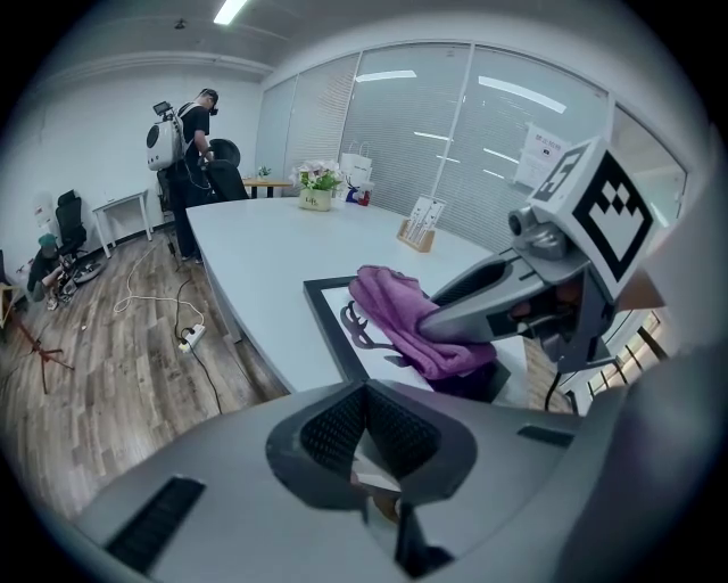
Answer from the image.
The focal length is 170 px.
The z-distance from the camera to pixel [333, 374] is 125 mm.
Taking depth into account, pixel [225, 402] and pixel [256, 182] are 1992 mm apart.
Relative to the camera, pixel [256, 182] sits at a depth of 1483 mm.
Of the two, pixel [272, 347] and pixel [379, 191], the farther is pixel [379, 191].
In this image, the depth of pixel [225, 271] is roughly 199 mm.
